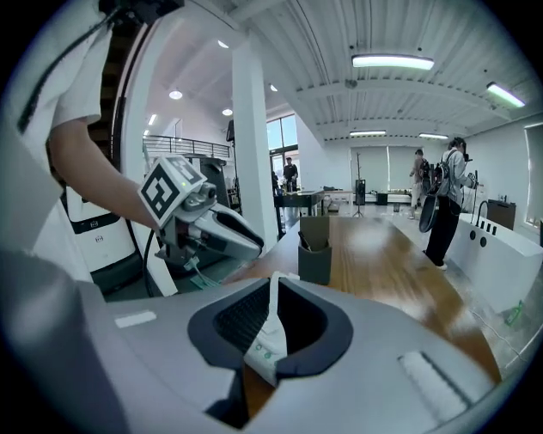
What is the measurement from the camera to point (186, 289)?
0.824 metres

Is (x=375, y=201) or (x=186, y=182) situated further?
(x=375, y=201)

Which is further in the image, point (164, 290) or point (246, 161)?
point (246, 161)

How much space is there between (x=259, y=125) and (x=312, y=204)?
39.66 inches

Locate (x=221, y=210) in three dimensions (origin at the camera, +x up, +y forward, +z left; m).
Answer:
(0.010, 0.219, 0.088)

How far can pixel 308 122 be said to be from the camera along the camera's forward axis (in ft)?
10.025

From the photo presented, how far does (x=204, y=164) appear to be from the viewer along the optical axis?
1063mm

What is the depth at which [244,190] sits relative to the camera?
1.146 m

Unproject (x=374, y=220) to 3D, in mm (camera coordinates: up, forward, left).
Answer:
(-24, 710, -668)

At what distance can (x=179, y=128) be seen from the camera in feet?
13.835

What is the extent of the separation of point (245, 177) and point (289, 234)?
0.709m

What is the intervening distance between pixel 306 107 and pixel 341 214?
310.4cm

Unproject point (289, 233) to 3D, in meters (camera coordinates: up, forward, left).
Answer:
(-0.086, 0.671, -0.092)

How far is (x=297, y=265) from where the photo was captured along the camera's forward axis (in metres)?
0.400

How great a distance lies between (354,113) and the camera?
263.3 cm

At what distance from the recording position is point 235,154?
109.5 centimetres

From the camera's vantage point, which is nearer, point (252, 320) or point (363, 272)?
point (252, 320)

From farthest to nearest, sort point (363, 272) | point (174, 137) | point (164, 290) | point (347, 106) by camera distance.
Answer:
1. point (174, 137)
2. point (347, 106)
3. point (164, 290)
4. point (363, 272)

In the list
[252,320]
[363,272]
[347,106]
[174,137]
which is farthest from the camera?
[174,137]

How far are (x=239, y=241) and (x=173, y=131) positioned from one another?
22.144 feet

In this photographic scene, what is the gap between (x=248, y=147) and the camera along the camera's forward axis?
1021 millimetres

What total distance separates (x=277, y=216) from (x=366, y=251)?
1339 millimetres

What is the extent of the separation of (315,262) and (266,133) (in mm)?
1220
